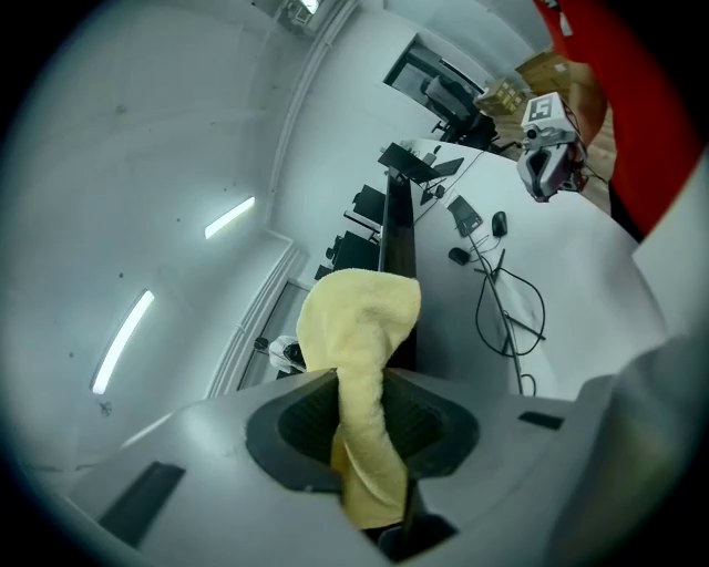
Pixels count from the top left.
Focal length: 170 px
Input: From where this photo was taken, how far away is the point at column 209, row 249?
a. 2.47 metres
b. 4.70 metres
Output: a. 2.47 metres
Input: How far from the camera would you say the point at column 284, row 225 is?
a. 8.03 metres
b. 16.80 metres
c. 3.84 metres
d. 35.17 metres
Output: c. 3.84 metres
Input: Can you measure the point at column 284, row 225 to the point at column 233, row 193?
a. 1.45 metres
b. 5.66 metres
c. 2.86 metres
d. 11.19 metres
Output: a. 1.45 metres
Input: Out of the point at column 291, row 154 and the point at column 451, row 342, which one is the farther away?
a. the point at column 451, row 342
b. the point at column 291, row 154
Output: b. the point at column 291, row 154
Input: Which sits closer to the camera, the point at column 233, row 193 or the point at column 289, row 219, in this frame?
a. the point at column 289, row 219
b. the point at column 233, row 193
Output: b. the point at column 233, row 193
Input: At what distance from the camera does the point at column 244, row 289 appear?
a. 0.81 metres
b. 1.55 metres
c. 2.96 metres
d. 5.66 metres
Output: c. 2.96 metres
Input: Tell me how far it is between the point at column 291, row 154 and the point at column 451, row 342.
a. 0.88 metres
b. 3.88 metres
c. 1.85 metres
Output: b. 3.88 metres
